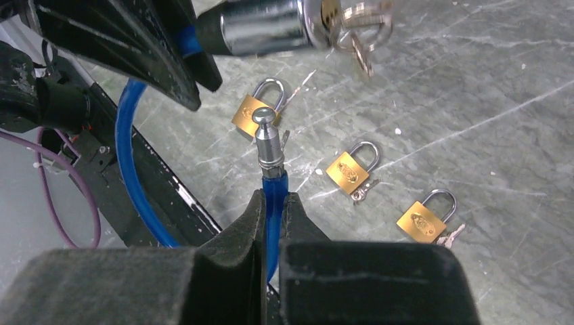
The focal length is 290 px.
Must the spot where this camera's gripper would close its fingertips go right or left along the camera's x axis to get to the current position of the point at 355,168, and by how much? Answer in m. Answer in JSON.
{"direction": "right", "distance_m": 0.072}

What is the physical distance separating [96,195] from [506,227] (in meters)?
0.504

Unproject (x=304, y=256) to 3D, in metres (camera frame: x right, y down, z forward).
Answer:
(0.001, 0.011, 0.033)

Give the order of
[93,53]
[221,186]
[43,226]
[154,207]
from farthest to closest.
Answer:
[43,226] → [154,207] → [221,186] → [93,53]

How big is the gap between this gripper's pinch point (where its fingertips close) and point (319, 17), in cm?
8.5

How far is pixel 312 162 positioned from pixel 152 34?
0.228 m

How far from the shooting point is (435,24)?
0.308 meters

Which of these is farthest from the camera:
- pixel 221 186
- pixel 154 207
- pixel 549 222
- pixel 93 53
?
pixel 154 207

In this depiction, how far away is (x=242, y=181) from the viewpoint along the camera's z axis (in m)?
0.358

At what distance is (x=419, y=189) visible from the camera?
302mm

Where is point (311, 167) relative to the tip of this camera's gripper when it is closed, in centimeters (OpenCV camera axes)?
(2.8, -1.1, 18.6)

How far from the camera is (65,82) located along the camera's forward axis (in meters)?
0.441

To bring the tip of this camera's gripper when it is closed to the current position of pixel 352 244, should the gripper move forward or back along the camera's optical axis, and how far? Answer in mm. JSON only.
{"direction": "back", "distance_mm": 115}

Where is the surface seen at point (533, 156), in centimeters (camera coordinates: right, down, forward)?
(22.9, -0.4, 27.6)

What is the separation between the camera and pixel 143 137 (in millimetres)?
405

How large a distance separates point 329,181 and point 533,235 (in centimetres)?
19.7

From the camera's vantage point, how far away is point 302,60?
34.7cm

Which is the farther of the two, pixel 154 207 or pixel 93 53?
pixel 154 207

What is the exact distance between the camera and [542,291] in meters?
0.267

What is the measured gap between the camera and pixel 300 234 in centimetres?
8.8

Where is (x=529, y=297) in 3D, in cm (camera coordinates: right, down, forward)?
(22.0, 12.6, 26.9)

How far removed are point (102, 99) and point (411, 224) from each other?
1.466 ft

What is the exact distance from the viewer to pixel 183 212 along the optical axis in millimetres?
378

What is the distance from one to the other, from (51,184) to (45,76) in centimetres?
16.6

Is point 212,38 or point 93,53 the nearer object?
point 212,38

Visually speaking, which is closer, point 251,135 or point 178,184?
point 251,135

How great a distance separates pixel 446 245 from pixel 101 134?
18.04 inches
